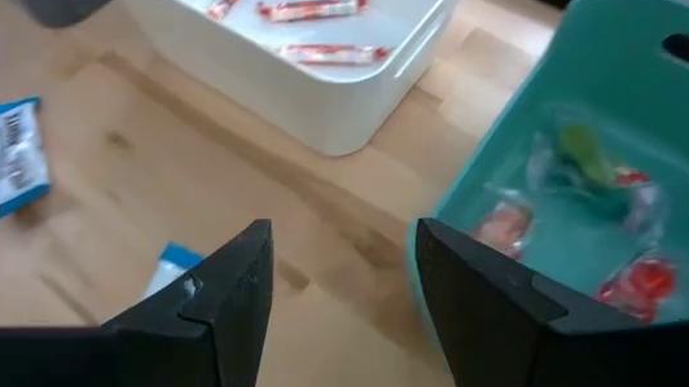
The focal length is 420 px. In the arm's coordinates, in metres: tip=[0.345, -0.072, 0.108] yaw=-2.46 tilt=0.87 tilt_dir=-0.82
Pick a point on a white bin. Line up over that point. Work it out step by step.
White bin: pixel (292, 82)
Going straight down, the gripper lands at: (355, 320)
Gap right in the picture ~ -0.027 m
Gap up in the picture ~ 0.097 m
Picture right, in the arm's axes = (cos(yaw), sin(yaw)) = (cos(-2.46), sin(-2.46)) = (-0.777, -0.630)
Picture up, in the arm's axes = (-sin(yaw), cos(yaw)) = (0.630, -0.777)
Move = gap right * picture right + gap up * picture up = -0.027 * (-0.777, -0.630) + 0.097 * (0.630, -0.777) = (0.082, -0.058) m
Target = tip + move = (0.345, -0.072) + (0.082, -0.058) = (0.427, -0.130) m
Length of the move = sqrt(0.082**2 + (-0.058)**2) = 0.100 m
Lined up before the move (within 0.02 m)? 0.100 >= 0.02, so no
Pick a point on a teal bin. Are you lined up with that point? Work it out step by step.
Teal bin: pixel (578, 93)
Going straight down, the gripper lands at: (355, 320)
Gap right in the picture ~ 0.140 m
Gap up in the picture ~ 0.128 m
Picture right, in the arm's axes = (cos(yaw), sin(yaw)) = (cos(-2.46), sin(-2.46)) = (-0.777, -0.630)
Picture up, in the arm's axes = (-sin(yaw), cos(yaw)) = (0.630, -0.777)
Move = gap right * picture right + gap up * picture up = 0.140 * (-0.777, -0.630) + 0.128 * (0.630, -0.777) = (-0.028, -0.188) m
Target = tip + move = (0.345, -0.072) + (-0.028, -0.188) = (0.317, -0.260) m
Length of the move = sqrt((-0.028)**2 + (-0.188)**2) = 0.190 m
Lined up (within 0.02 m)? 0.190 >= 0.02, so no
